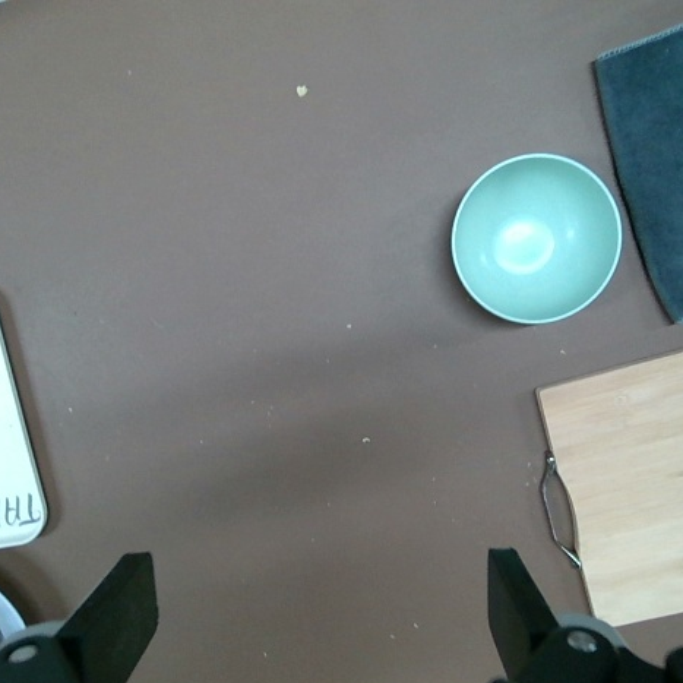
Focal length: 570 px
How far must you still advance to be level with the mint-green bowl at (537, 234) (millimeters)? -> roughly 335 mm
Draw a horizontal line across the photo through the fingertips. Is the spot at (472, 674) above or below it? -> below
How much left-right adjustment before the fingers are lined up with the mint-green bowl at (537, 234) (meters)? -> 0.17 m right
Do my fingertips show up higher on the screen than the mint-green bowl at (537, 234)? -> no
